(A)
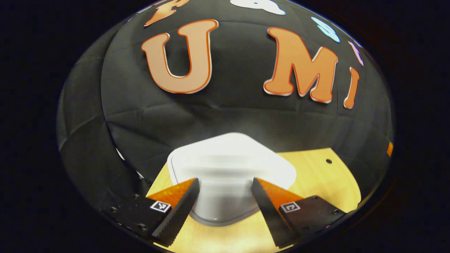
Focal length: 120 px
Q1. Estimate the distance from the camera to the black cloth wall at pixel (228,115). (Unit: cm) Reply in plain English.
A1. The scene depth at the black cloth wall at pixel (228,115) is 44.0 cm.

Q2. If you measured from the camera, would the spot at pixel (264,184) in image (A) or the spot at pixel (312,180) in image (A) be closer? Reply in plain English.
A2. Out of the spot at pixel (264,184) in image (A) and the spot at pixel (312,180) in image (A), closest to the camera is the spot at pixel (264,184) in image (A).

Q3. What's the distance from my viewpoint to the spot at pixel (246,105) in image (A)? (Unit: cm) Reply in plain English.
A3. From where the picture was taken, the spot at pixel (246,105) in image (A) is about 40.7 cm away.

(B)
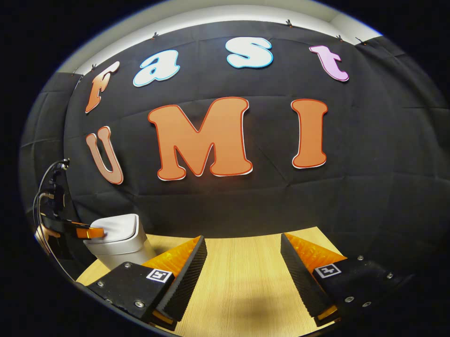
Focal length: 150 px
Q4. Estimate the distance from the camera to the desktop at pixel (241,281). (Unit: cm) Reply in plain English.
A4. The z-distance from the camera to the desktop at pixel (241,281) is 37.5 cm.

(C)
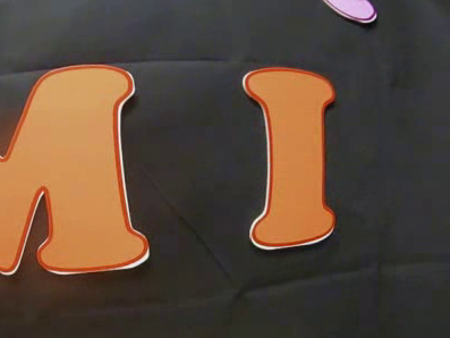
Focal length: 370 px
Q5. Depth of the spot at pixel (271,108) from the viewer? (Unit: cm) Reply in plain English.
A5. The depth of the spot at pixel (271,108) is 55.2 cm.

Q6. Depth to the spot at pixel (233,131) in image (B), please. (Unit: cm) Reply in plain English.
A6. The z-distance from the camera to the spot at pixel (233,131) in image (B) is 50.8 cm.

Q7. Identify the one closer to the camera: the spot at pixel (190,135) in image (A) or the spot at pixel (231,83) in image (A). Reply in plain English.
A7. Comparing how far the spot at pixel (190,135) in image (A) and the spot at pixel (231,83) in image (A) are from the camera, the nearer is the spot at pixel (231,83) in image (A).

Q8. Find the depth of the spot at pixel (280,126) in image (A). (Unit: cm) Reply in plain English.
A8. The z-distance from the camera to the spot at pixel (280,126) in image (A) is 45.7 cm.

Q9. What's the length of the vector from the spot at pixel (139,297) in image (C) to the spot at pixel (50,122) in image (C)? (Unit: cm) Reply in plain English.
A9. The real-world distance between the spot at pixel (139,297) in image (C) and the spot at pixel (50,122) in image (C) is approximately 30.9 cm.

